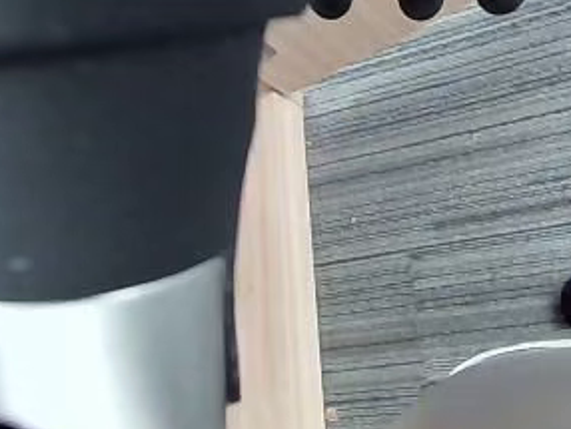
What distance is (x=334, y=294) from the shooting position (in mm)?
702

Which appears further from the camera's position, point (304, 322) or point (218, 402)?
point (304, 322)

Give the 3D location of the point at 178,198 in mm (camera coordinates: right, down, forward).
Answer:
(-11, -2, 62)

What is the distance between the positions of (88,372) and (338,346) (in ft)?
2.122

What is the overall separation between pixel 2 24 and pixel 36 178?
14 mm

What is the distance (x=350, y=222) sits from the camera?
707 millimetres

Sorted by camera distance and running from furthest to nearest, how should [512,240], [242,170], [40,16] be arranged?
[512,240], [242,170], [40,16]

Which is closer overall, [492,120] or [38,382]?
[38,382]

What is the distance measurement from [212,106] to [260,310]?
0.585 m

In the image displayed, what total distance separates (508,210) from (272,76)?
0.992 ft

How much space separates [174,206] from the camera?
0.062 meters

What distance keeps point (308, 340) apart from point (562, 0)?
474mm

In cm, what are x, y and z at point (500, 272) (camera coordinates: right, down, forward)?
(22.2, 5.9, 61.5)

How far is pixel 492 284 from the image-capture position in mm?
617

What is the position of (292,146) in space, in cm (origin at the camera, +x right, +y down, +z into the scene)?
(0.8, -8.4, 72.9)

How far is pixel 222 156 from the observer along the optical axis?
6.6 centimetres

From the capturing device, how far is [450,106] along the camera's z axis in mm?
671

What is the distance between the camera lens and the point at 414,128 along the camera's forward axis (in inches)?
27.07

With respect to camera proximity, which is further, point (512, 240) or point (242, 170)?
point (512, 240)

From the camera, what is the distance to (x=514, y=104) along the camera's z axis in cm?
63.6

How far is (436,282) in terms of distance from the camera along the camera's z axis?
64.7 cm

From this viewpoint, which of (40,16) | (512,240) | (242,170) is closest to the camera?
(40,16)

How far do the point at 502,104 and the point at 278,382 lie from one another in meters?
0.381
